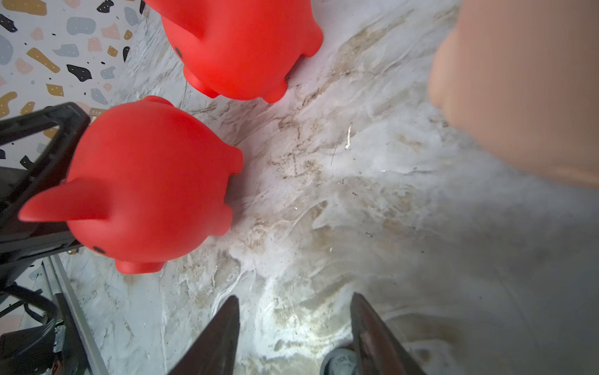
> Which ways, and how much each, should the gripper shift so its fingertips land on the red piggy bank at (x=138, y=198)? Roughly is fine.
88 millimetres left; 30 millimetres up; 39 millimetres forward.
